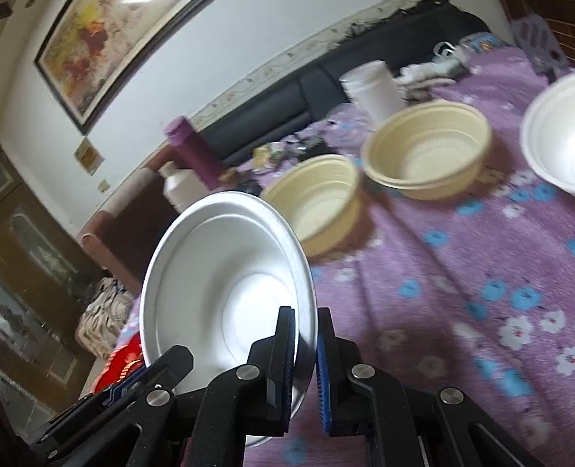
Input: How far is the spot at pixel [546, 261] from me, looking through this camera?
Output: About 5.9 inches.
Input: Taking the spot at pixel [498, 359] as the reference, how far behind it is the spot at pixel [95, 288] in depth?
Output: About 103.3 inches.
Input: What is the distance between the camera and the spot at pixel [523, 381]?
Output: About 3.8 inches.
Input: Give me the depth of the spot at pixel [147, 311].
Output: About 6.8 inches.
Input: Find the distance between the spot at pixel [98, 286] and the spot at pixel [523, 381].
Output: About 132.8 inches.
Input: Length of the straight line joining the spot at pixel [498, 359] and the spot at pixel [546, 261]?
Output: About 3.7 inches.
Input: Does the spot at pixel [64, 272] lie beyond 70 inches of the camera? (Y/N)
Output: Y.
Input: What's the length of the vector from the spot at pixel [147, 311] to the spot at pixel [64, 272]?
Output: About 138.0 inches.
